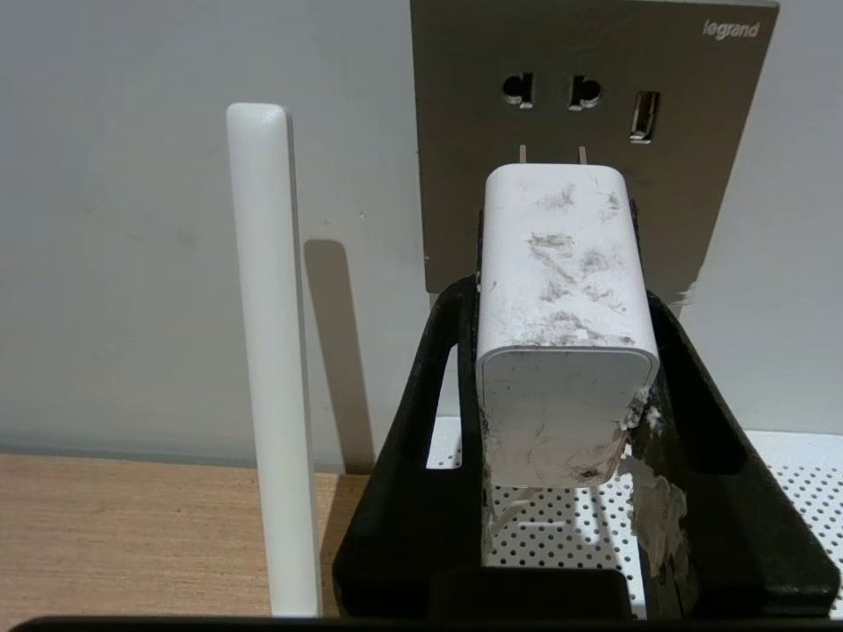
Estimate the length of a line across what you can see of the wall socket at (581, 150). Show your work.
Actual size: about 8.5 cm
Endpoints: (419, 148), (735, 152)
Size in pixels = sqrt((735 - 419)^2 + (152 - 148)^2) = 316 px
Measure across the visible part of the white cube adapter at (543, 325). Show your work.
Actual size: about 2.8 cm
Endpoints: (479, 325), (651, 325)
Size in pixels = 651 - 479 = 172 px
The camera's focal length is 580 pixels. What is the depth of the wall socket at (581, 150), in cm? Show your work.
Distance from the camera = focal length * actual size / size in pixels = 580 * 8.5 / 316 = 15.6 cm
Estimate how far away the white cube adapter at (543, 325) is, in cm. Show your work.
Distance from the camera = focal length * actual size / size in pixels = 580 * 2.8 / 172 = 9.4 cm
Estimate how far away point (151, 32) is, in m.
0.148
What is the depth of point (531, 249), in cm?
10.2
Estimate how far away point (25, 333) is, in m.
0.212
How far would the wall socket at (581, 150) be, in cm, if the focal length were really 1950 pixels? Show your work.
Distance from the camera = focal length * actual size / size in pixels = 1950 * 8.5 / 316 = 52.5 cm
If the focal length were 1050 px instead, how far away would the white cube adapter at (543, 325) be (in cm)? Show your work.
Distance from the camera = focal length * actual size / size in pixels = 1050 * 2.8 / 172 = 17.1 cm
